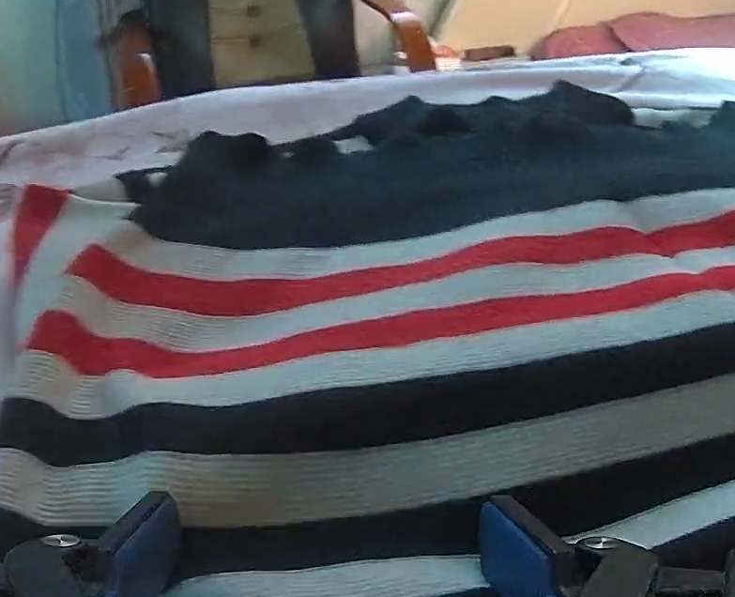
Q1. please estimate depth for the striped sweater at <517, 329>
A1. 0.210 meters

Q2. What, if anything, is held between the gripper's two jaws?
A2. The gripper's jaws are open and nothing is clamped between them.

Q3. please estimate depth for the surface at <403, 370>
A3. 0.194 meters

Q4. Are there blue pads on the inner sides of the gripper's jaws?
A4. Yes, both jaws have blue inner pads.

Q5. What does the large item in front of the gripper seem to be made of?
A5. It seems to be made of soft knitted fabric.

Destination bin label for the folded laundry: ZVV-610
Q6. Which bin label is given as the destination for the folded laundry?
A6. The destination bin label is ZVV-610.

